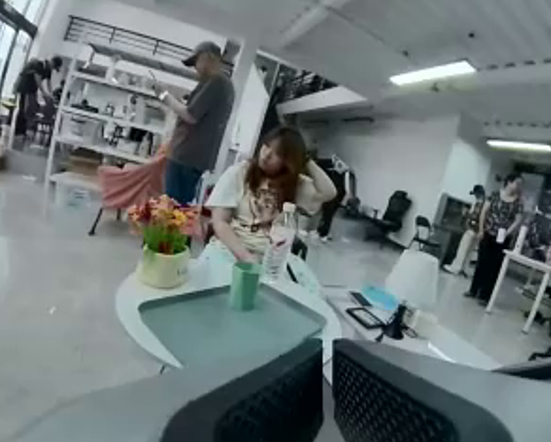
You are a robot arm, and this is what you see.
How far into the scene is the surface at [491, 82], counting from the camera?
Roughly 2.55 meters
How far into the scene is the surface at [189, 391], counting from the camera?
Roughly 0.07 meters
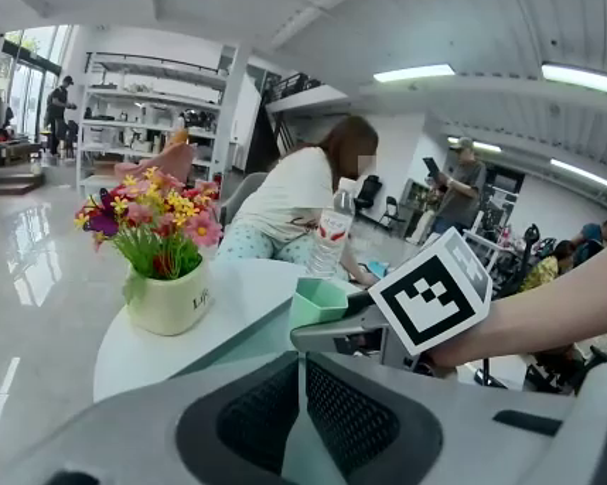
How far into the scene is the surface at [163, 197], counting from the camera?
Roughly 0.19 meters
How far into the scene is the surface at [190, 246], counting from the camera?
Roughly 0.24 meters
